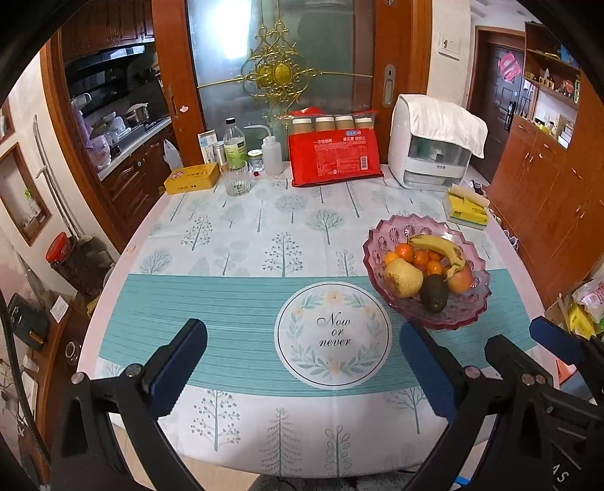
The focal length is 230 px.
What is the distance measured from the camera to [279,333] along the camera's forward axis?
0.382 metres

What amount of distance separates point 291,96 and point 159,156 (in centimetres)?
150.8

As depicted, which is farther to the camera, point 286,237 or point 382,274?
point 286,237

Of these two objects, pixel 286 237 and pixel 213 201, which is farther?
pixel 213 201

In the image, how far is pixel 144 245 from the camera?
1.766 ft

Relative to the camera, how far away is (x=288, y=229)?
55.4 centimetres

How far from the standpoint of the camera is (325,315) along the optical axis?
1.322ft

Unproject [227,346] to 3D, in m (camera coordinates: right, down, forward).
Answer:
(-0.126, 0.156, 0.366)

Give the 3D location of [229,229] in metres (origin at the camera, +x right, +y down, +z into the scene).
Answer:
(-0.178, -0.066, 0.560)

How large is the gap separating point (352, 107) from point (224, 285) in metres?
0.713

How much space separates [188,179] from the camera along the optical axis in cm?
67.3

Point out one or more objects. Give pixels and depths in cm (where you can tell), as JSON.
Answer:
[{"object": "yellow tin", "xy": [193, 178], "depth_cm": 67.1}, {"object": "pink glass fruit bowl", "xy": [470, 308]}, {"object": "banana", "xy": [440, 246], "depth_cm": 38.7}, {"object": "white appliance", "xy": [434, 147], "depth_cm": 55.0}, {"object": "dark avocado", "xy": [434, 293], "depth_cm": 35.8}, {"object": "yellow pack", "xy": [466, 210], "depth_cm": 51.9}]

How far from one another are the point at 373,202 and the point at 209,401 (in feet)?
1.995

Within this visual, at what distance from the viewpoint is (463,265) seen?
33.1cm

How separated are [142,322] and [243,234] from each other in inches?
12.29

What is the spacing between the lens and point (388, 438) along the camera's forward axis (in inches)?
9.85

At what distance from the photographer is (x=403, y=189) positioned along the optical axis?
663 millimetres

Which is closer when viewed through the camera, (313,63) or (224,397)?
(224,397)
